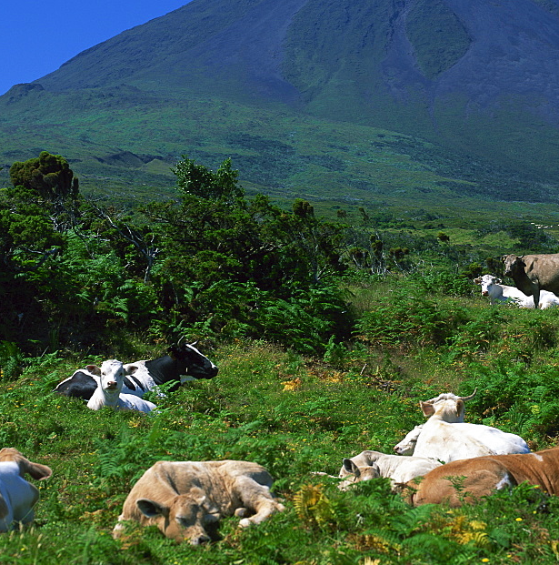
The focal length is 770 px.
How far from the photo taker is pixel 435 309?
1766 centimetres

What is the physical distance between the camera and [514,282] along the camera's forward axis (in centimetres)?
2612

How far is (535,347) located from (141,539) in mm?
11574

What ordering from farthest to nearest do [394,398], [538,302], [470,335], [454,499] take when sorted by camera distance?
1. [538,302]
2. [470,335]
3. [394,398]
4. [454,499]

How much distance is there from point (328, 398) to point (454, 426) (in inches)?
123

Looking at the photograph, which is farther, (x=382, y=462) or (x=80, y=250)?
(x=80, y=250)

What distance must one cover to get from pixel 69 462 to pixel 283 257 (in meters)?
11.0

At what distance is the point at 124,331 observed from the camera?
16824mm

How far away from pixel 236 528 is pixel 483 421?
232 inches

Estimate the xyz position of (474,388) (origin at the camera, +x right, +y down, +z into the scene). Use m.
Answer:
(3.26, 1.78, 12.83)

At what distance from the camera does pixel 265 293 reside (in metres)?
18.3

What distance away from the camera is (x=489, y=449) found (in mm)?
9322

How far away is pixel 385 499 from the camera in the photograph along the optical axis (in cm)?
706

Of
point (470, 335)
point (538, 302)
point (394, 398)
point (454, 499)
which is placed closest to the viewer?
point (454, 499)

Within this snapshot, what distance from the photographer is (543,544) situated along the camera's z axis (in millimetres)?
6152

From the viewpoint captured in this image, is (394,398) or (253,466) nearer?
(253,466)

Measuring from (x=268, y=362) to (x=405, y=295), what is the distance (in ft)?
17.1

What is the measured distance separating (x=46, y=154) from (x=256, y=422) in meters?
27.0

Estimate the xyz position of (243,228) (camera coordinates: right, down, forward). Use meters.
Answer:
(-0.93, -1.39, 20.00)

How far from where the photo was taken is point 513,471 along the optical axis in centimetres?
799

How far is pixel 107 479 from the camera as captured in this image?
8168 millimetres

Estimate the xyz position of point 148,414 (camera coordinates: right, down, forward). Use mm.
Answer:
(-2012, 2034, 12198)

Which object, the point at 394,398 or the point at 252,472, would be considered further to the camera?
the point at 394,398
